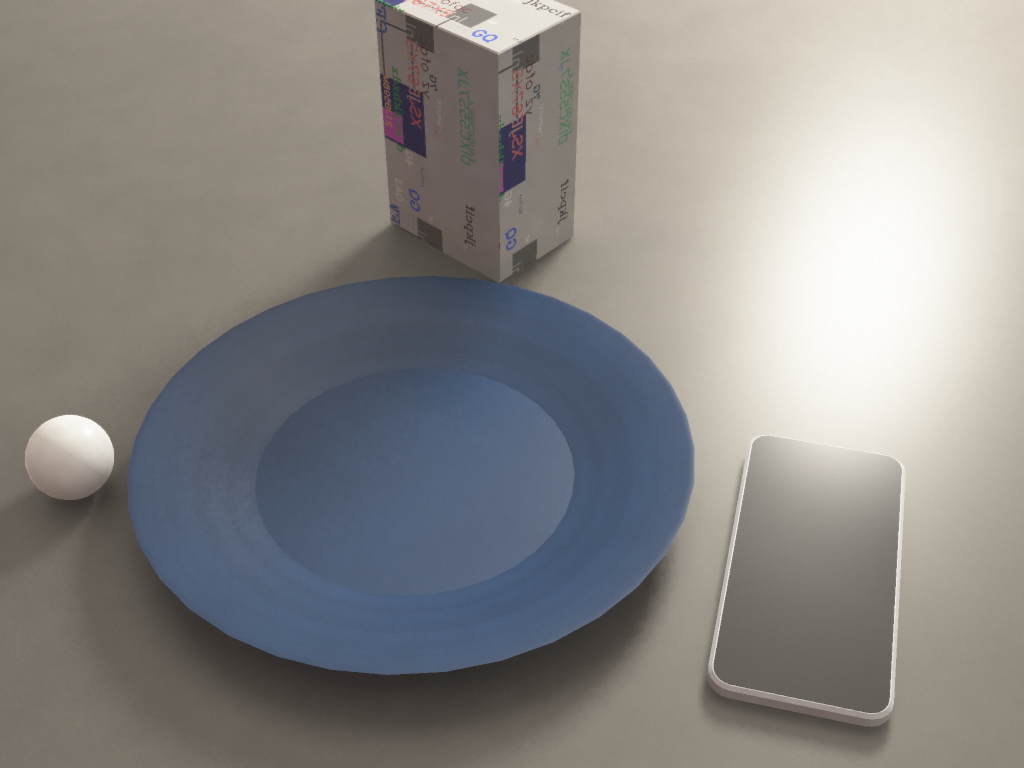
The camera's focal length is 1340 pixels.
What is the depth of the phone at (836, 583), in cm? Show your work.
Actual span ≈ 7.5 cm
Opposite edges: (726, 564), (898, 594)
Span in pixels = √((898 - 726)² + (594 - 564)²) = 175 px
Distance from the camera = focal length · actual span / span in pixels = 1340 · 7.5 / 175 = 57.4 cm
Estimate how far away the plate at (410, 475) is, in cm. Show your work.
Actual span ≈ 26.0 cm
Opposite edges: (128, 486), (694, 464)
Span in pixels = √((694 - 128)² + (486 - 464)²) = 566 px
Distance from the camera = focal length · actual span / span in pixels = 1340 · 26.0 / 566 = 61.6 cm
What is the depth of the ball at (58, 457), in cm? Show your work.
Actual span ≈ 3.9 cm
Opposite edges: (25, 457), (113, 457)
Span in pixels = 113 - 25 = 88 px
Distance from the camera = focal length · actual span / span in pixels = 1340 · 3.9 / 88 = 59.4 cm
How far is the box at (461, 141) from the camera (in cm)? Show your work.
Actual span ≈ 11.0 cm
Opposite edges: (385, 141), (576, 141)
Span in pixels = 576 - 385 = 191 px
Distance from the camera = focal length · actual span / span in pixels = 1340 · 11.0 / 191 = 77.2 cm
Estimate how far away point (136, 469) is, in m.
0.621
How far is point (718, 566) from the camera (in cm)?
60.5
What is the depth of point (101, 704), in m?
0.550
